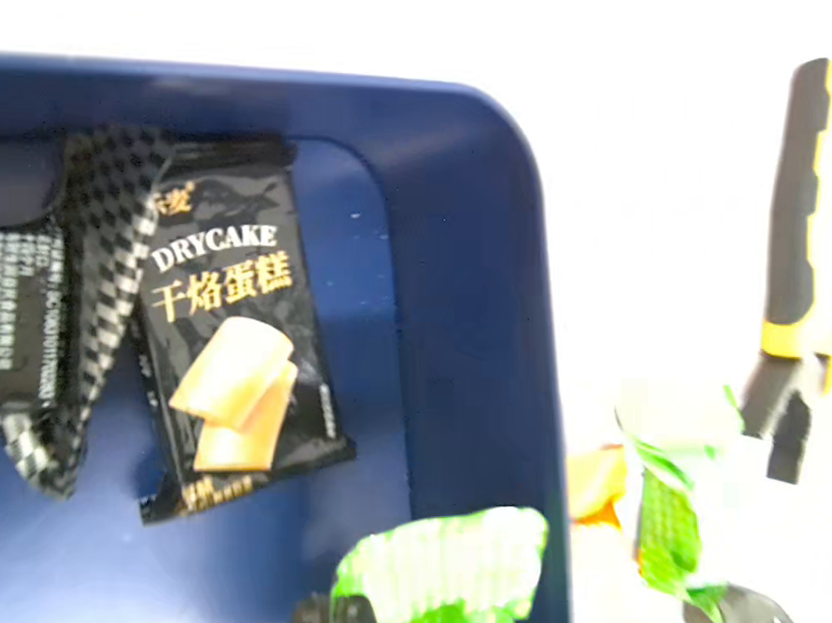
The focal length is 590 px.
Query: If you guide a person sharing the camera's view toward the black packet @ x=223, y=266 by clock directions, with 12 straight ahead, is it closer to 3 o'clock or 9 o'clock?
Result: 9 o'clock.
Query: Would the test x > width / 2 evaluate to true for the black packet @ x=223, y=266?
Result: No.
